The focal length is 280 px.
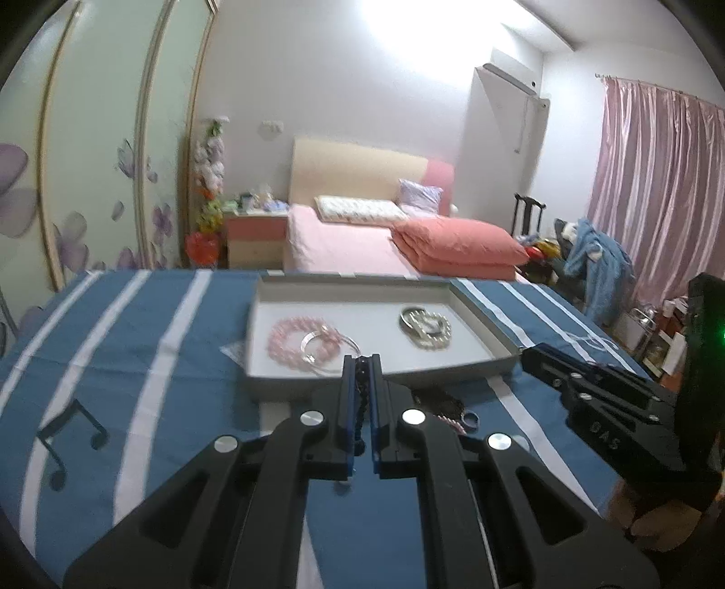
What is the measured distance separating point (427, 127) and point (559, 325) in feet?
7.51

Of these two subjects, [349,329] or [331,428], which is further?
[349,329]

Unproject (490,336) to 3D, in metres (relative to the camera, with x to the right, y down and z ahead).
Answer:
(0.187, 0.059, 0.370)

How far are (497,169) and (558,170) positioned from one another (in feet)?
2.33

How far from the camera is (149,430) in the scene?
0.559 feet

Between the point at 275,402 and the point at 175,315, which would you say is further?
the point at 175,315

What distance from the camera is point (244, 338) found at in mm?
311

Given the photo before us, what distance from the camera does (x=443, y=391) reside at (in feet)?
0.92

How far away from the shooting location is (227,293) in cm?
38.8

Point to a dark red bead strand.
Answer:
(437, 401)

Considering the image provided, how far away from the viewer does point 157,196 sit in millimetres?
1278

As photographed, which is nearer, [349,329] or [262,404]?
[262,404]

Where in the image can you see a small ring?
(470, 422)

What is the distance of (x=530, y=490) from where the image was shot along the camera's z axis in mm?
46

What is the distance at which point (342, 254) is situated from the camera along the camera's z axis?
1411mm

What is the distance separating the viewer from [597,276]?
1.39m

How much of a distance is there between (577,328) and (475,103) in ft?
8.60

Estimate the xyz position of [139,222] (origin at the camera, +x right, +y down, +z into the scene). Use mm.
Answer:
(-1211, -399, 1117)

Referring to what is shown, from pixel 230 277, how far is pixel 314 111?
79.25 inches
